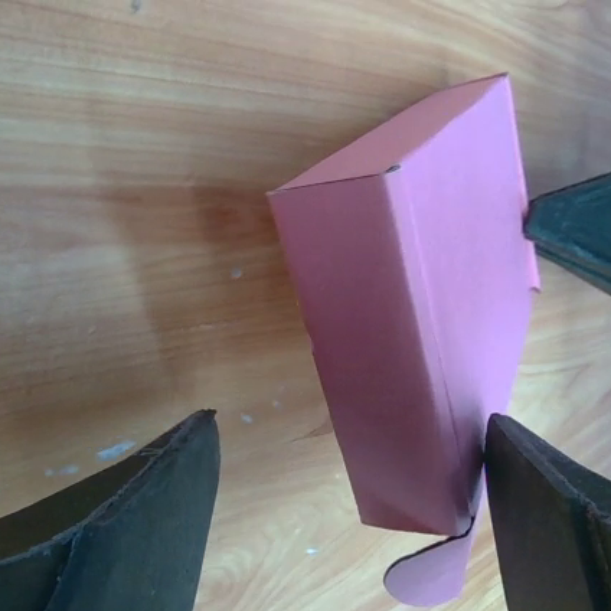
* **fingertip distance (the pink box @ column 409, row 255):** 5.0 cm.
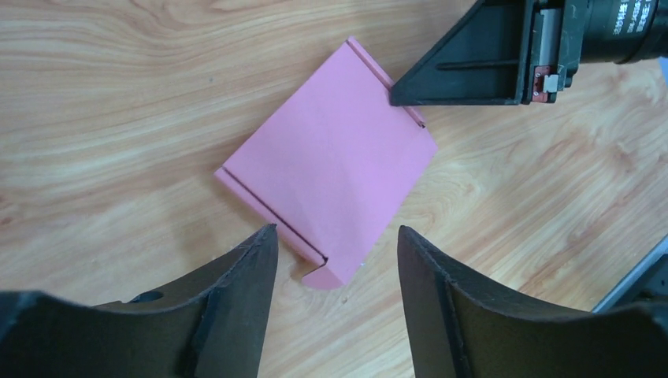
* **fingertip distance (the pink box @ column 325, row 169):** 6.5 cm.
